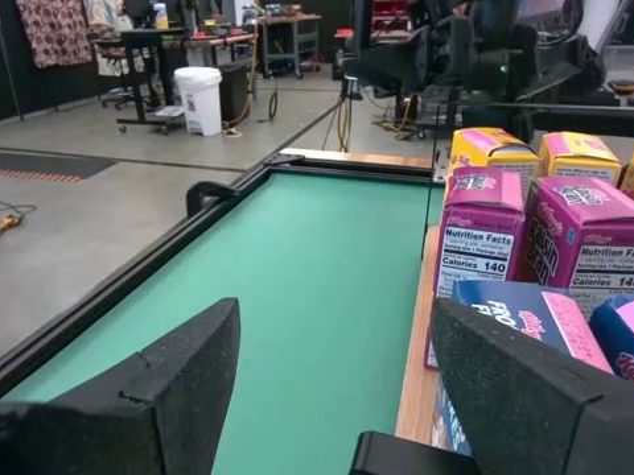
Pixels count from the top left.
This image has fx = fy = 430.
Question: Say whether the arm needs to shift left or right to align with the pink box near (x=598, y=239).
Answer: right

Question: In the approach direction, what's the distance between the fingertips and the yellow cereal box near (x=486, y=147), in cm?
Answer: 21.3

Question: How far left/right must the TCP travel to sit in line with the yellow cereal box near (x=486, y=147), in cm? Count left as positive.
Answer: -12.4

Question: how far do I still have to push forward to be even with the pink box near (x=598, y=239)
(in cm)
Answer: 9.7

